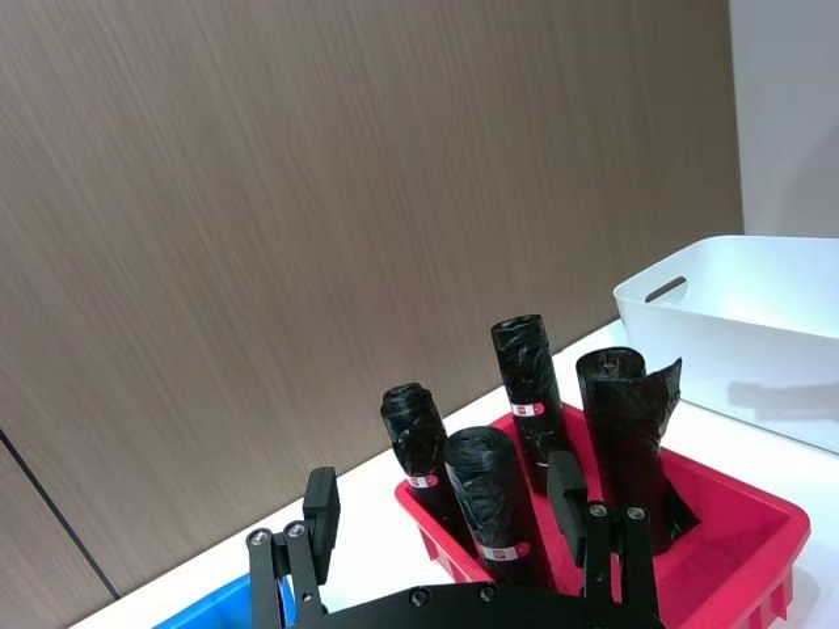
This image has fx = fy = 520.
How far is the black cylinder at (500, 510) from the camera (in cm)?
30.7
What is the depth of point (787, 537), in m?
0.293
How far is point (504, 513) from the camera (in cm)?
29.9
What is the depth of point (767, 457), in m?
0.438
